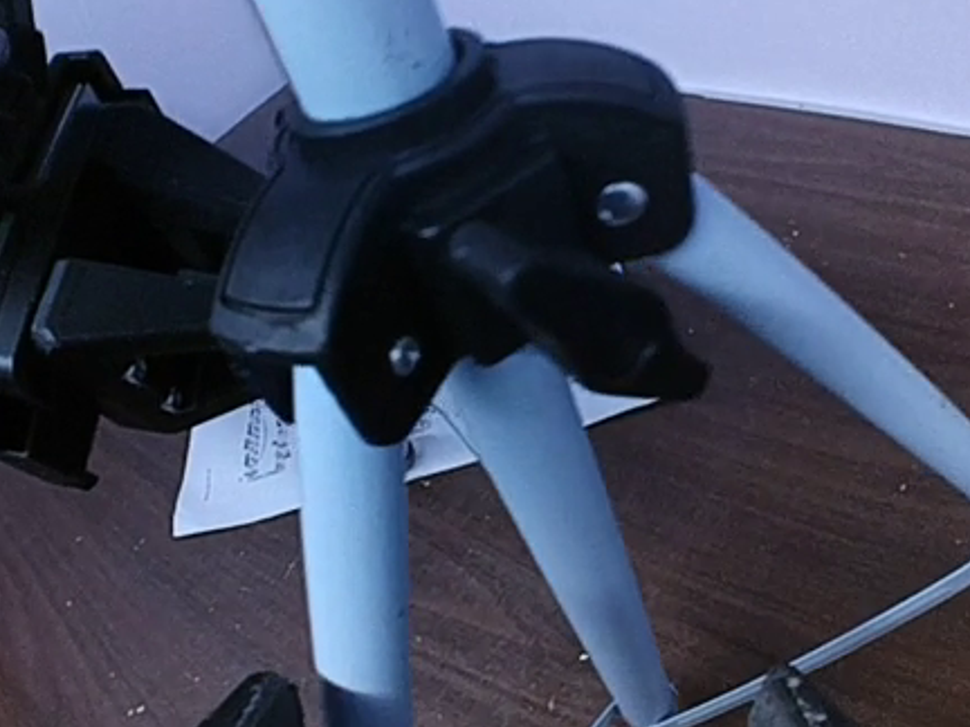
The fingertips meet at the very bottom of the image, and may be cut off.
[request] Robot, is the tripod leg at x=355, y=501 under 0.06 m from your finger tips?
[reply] yes
